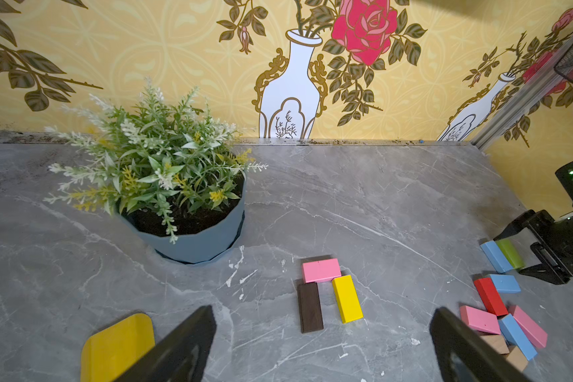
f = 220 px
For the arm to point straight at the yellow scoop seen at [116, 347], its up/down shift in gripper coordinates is 17 centimeters down.
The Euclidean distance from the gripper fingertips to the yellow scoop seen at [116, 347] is 29 centimeters.
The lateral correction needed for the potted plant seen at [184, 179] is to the left.
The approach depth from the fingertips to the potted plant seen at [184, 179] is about 13 centimeters.
